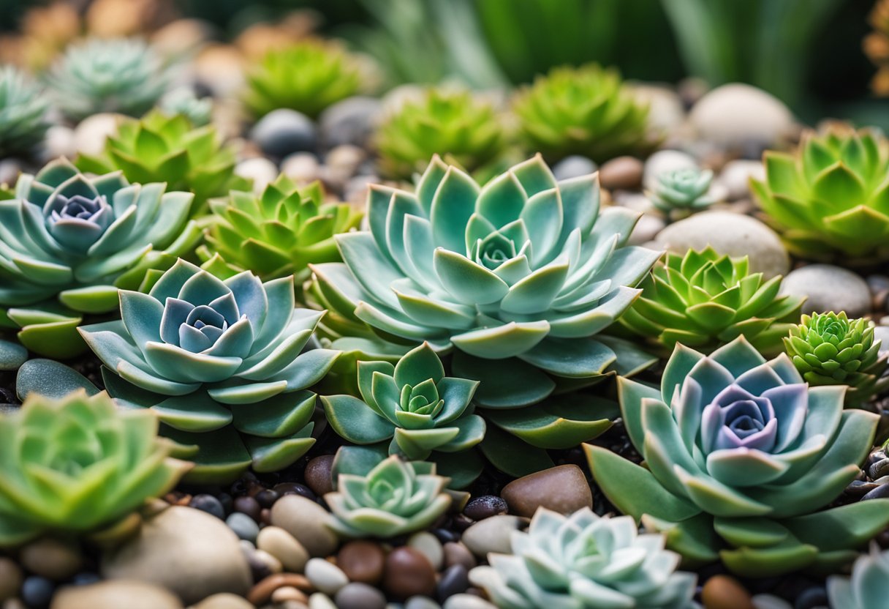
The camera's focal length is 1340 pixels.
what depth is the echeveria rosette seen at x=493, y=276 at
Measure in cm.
56
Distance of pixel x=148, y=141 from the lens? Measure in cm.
70
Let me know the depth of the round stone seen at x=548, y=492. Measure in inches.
22
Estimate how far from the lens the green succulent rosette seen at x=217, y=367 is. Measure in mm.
547
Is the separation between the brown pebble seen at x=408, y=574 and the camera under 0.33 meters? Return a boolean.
false
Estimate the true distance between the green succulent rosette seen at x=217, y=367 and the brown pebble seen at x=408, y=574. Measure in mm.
115
